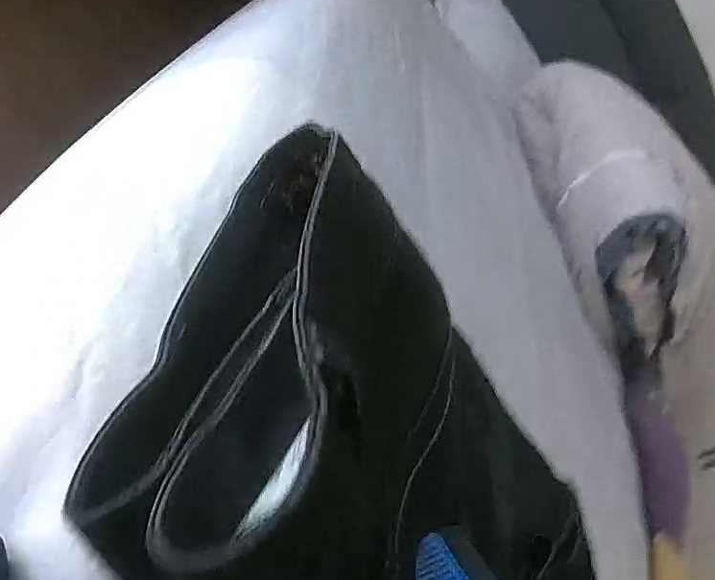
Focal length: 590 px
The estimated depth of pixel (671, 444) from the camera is 1.33 m.
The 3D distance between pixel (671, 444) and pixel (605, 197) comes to 0.62 m.
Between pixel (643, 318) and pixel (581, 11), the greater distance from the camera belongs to pixel (581, 11).
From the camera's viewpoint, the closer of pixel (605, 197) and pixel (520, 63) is pixel (605, 197).
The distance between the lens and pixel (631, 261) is 1.26 m.
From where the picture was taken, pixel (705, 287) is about 1.44 m away.
